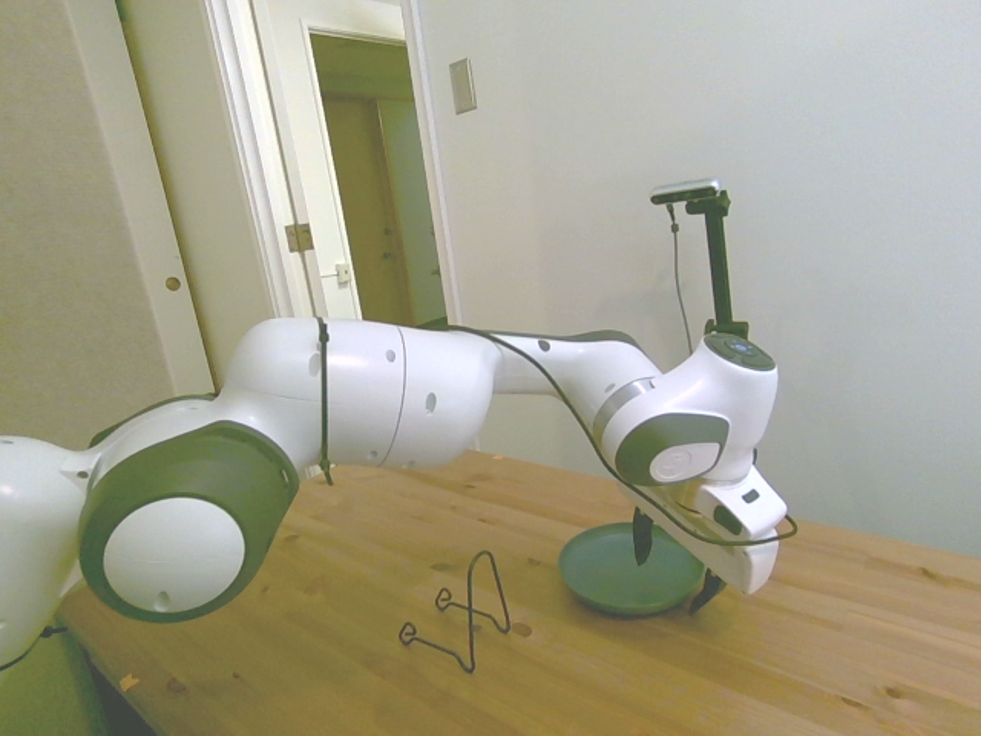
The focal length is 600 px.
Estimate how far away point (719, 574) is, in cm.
64.0
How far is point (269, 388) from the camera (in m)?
0.385
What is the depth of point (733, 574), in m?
0.622
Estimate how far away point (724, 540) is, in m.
0.623
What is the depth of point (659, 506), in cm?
68.7
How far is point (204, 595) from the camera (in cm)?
33.5
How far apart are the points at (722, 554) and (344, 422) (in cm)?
43.7
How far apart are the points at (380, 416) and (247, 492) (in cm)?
9.8
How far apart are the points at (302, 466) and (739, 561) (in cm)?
44.8
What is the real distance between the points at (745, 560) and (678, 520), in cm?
8.6
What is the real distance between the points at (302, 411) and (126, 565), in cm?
12.7
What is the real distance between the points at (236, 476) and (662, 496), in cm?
48.6
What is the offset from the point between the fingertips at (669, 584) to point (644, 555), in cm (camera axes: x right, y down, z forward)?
-2.6, -3.0, 1.7
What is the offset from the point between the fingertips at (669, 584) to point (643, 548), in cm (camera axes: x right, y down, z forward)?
-3.1, -4.4, 0.3
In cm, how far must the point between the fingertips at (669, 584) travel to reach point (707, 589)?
7.7
